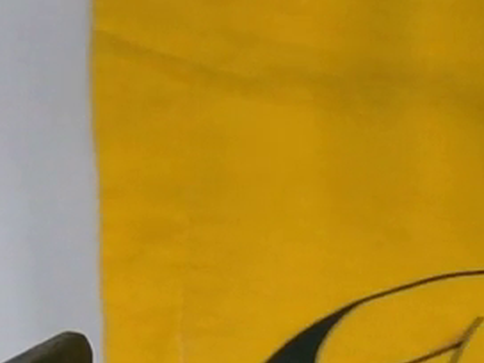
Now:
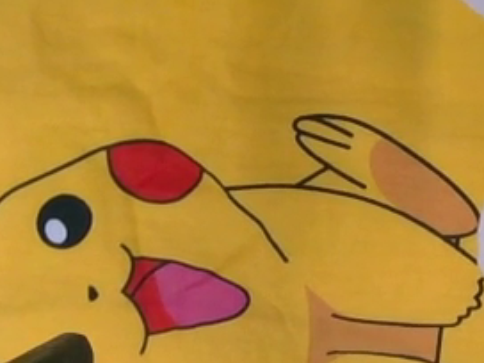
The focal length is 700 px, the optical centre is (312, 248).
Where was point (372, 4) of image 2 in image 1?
out of view
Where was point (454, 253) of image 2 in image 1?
out of view
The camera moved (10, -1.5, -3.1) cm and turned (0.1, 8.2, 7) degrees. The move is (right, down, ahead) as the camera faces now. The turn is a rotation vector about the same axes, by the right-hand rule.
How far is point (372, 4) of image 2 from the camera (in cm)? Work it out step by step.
Match in image 1: out of view, so can't triangulate
Estimated depth ≈ 23.9 cm
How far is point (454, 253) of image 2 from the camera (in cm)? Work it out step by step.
Match in image 1: out of view, so can't triangulate
Estimated depth ≈ 27.1 cm
